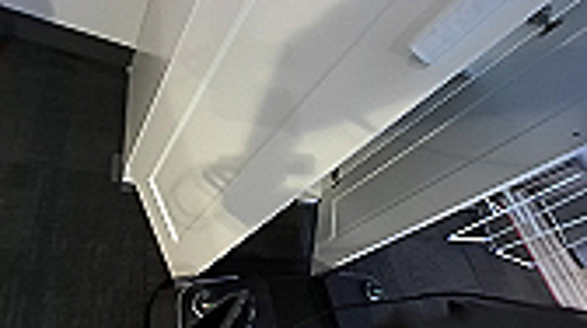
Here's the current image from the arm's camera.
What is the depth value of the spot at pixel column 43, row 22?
It's about 1012 mm away.

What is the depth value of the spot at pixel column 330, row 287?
It's about 903 mm away.

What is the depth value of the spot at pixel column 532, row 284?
It's about 2172 mm away.

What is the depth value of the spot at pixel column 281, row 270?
It's about 1170 mm away.

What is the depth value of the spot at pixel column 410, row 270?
It's about 1517 mm away.

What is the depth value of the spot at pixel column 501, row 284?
It's about 1930 mm away.

